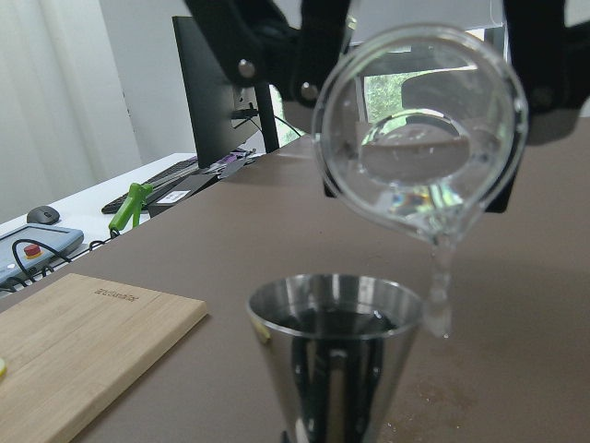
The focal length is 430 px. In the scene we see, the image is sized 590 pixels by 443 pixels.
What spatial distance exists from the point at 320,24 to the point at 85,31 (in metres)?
2.458

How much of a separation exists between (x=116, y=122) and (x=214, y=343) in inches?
86.01

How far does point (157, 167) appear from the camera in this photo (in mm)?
1586

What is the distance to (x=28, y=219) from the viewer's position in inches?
45.64

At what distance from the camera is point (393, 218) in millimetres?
145

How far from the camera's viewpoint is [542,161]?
0.816 meters

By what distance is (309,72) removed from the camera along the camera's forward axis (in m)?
0.137

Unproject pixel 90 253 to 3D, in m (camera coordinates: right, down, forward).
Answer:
(-0.329, 0.047, 0.689)

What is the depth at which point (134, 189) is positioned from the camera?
0.982 metres

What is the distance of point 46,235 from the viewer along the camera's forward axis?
998 mm

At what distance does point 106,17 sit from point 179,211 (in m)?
1.764

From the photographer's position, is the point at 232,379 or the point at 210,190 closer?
the point at 232,379

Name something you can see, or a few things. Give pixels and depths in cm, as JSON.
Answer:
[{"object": "steel jigger", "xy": [336, 355], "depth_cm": 9.7}, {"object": "cup", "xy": [420, 121], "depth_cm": 13.5}]

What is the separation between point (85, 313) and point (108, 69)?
2057 millimetres

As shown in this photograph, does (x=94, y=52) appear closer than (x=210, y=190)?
No

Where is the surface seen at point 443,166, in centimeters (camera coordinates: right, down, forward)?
(4.7, -1.8, 13.5)

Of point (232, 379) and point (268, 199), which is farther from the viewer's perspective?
point (268, 199)

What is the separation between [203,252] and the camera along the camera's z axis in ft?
2.104
